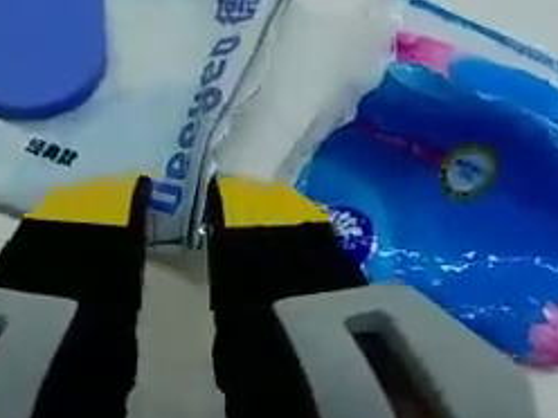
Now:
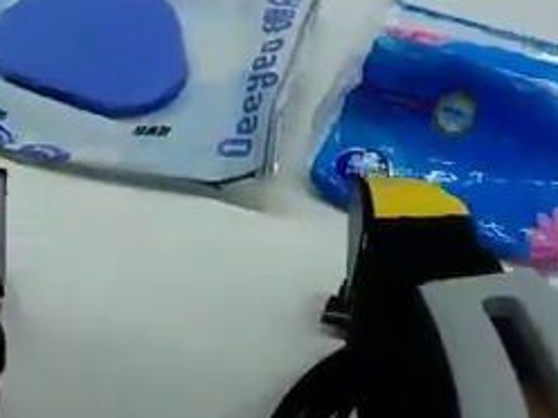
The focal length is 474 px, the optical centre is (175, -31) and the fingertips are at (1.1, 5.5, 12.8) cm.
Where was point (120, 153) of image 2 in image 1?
[5, 178]
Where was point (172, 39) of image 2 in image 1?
[91, 16]
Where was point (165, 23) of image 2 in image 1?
out of view
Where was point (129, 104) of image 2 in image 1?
[24, 105]
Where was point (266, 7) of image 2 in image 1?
out of view
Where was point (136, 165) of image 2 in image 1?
[22, 201]
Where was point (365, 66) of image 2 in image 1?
[366, 99]
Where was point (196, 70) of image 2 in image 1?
[118, 67]
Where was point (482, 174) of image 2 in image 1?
[486, 251]
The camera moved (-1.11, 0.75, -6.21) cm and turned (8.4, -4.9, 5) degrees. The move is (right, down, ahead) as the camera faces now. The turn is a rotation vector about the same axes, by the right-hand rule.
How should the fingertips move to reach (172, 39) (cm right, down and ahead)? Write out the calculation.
Match in image 1: (91, 16)
Lens distortion: small
Corrected for the turn = (91, 16) rotated by (-8.4, 4.9, -5) degrees = (138, 92)
Shift in y = 92 - 39 = 53 px
Pixels from centre = 92 - (-31) = 123 px
Depth = (focal length * move down - pixels from centre * move ahead) / shift = (474 * 0.75 - 123 * (-6.21)) / 53 = (355.5 - (-763.83)) / 53 = 1119.33 / 53 = 21.1 cm
Right of the camera = (x - centre x) * depth / focal length = (172 - 175) * 21.1 / 474 = -0.1 cm
Down from the camera = (y - centre y) * depth / focal length = (39 - (-31)) * 21.1 / 474 = 3.1 cm
From the fingertips = (right, down, depth) - fingertips = (-0.1, 3.1, 21.1) - (1.1, 5.5, 12.8) = (-1.2, -2.4, 8.3) cm
Between the fingers? no
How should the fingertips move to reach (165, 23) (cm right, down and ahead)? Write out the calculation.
Match in image 1: out of view, so can't triangulate
Depth: about 21.7 cm
Right of the camera = (x - centre x) * depth / focal length = (165 - 175) * 21.7 / 474 = -0.5 cm
Down from the camera = (y - centre y) * depth / focal length = (23 - (-31)) * 21.7 / 474 = 2.5 cm
From the fingertips = (right, down, depth) - fingertips = (-0.5, 2.5, 21.7) - (1.1, 5.5, 12.8) = (-1.6, -3.0, 8.9) cm
Between the fingers? no
